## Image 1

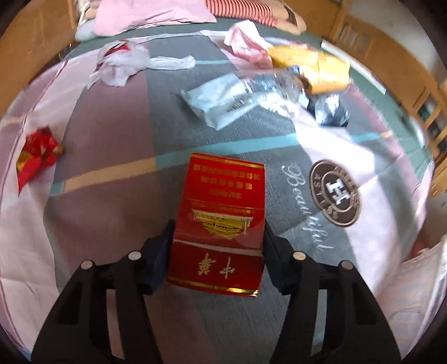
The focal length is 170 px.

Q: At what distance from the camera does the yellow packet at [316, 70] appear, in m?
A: around 0.148 m
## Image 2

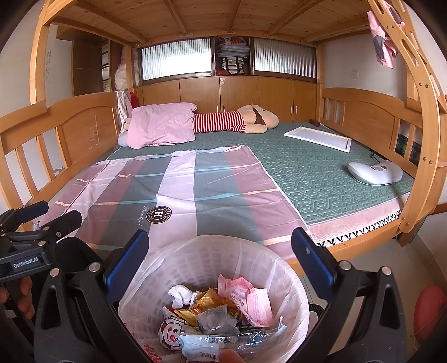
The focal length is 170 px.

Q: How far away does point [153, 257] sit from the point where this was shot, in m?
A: around 0.264 m
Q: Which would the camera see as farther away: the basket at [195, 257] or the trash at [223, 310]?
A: the basket
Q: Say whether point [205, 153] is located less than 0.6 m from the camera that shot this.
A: no
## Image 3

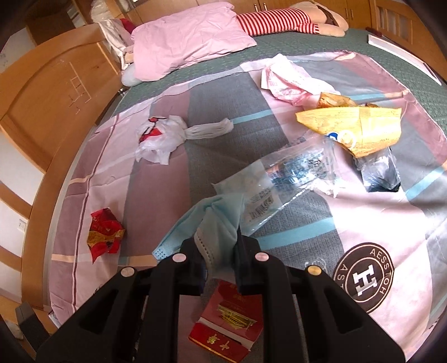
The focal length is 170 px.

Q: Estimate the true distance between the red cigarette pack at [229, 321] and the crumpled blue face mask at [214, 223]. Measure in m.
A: around 0.100 m
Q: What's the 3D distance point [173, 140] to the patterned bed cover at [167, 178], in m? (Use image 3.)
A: around 0.058 m
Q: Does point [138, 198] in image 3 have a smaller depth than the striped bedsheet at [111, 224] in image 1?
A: no
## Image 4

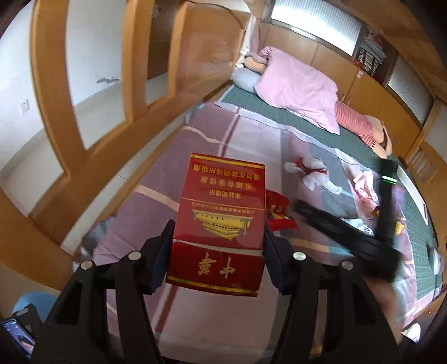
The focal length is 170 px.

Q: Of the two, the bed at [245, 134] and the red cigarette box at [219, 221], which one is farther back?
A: the bed
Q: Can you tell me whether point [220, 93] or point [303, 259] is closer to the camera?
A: point [303, 259]
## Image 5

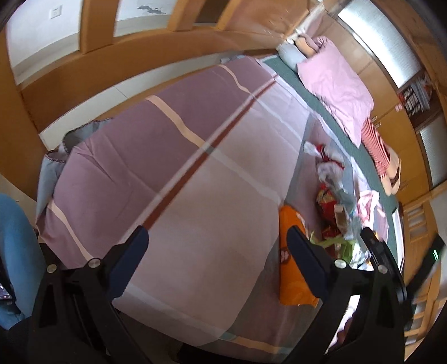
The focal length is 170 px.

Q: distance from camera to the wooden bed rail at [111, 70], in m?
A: around 0.149 m
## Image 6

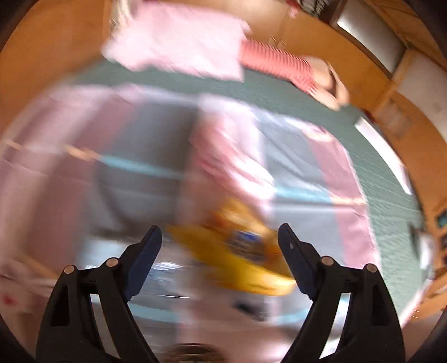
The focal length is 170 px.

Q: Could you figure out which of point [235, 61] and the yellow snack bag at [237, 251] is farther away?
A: point [235, 61]
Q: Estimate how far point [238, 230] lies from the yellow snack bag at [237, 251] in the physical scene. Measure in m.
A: around 0.023 m
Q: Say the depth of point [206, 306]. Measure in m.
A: around 0.161 m
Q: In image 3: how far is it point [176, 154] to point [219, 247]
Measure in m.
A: around 0.212 m
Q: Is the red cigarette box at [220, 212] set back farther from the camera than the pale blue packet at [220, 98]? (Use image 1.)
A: no
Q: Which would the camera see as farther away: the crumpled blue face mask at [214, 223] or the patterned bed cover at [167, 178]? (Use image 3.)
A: the patterned bed cover
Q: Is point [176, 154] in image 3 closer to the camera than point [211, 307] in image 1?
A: no
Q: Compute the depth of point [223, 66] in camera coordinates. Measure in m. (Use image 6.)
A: around 0.494 m
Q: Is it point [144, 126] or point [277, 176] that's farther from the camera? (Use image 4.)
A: point [277, 176]
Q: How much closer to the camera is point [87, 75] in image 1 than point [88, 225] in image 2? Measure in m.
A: 0.207 m
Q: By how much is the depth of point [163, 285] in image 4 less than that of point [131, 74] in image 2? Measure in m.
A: 1.073 m
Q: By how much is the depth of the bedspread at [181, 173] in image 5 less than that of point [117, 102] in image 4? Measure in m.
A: 0.969 m
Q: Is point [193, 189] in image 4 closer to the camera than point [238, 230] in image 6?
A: yes
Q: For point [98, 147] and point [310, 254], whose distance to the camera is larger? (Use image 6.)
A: point [98, 147]
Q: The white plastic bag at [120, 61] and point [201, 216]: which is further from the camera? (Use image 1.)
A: the white plastic bag at [120, 61]
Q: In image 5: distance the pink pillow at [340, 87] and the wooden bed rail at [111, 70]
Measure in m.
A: around 0.866 m
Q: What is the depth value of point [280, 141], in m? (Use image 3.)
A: around 0.225 m
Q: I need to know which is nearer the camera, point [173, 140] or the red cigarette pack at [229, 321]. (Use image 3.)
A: the red cigarette pack at [229, 321]
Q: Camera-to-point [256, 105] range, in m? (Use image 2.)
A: around 1.299 m
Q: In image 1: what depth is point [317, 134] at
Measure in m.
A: around 0.189 m
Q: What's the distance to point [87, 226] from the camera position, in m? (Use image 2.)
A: around 0.419 m
